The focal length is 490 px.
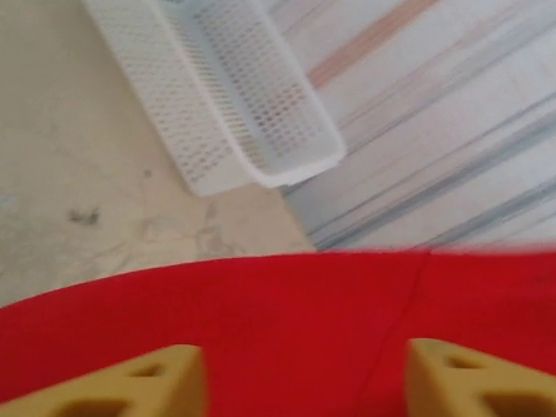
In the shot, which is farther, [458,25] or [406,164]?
[406,164]

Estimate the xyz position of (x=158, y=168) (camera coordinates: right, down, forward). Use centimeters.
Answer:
(-12.8, -4.4, 53.0)

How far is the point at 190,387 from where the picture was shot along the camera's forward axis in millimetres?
89

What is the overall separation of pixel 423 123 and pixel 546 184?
0.178 metres

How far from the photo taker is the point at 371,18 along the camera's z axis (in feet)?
2.142

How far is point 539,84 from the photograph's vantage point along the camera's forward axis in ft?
1.944

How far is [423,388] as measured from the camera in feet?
0.275

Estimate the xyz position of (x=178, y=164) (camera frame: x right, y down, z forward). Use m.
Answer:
(-0.110, -0.049, 0.543)

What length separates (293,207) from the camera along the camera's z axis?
785mm

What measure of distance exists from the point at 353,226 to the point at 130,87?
0.383 metres

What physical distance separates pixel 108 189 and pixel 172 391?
0.415 metres

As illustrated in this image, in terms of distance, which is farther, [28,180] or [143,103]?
[143,103]

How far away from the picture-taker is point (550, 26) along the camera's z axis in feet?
1.868

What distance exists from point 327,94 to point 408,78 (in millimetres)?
120

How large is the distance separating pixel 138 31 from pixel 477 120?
17.22 inches

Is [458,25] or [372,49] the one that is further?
[372,49]

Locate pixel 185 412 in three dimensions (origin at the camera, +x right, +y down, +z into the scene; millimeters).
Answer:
(-16, 35, 85)

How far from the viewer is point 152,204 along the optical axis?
1.635 ft

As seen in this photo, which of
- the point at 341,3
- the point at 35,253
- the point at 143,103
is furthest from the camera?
the point at 341,3

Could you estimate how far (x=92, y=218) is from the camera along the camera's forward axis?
1.423 ft

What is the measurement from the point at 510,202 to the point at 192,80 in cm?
44.9

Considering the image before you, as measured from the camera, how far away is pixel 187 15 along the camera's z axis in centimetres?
71.2

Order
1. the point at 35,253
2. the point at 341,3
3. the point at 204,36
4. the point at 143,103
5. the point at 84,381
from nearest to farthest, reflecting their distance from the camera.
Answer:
1. the point at 84,381
2. the point at 35,253
3. the point at 143,103
4. the point at 341,3
5. the point at 204,36
